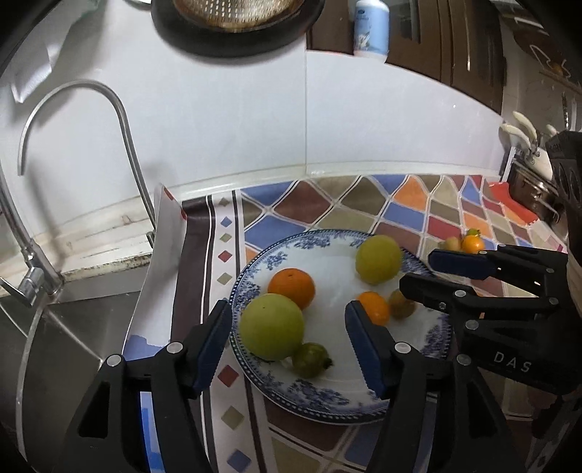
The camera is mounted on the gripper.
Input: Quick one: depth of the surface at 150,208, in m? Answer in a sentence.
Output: The distance between the lens and the surface at 150,208 is 0.222 m.
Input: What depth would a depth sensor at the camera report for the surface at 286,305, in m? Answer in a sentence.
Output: The surface at 286,305 is at a depth of 0.155 m.
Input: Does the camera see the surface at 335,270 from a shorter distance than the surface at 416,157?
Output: Yes
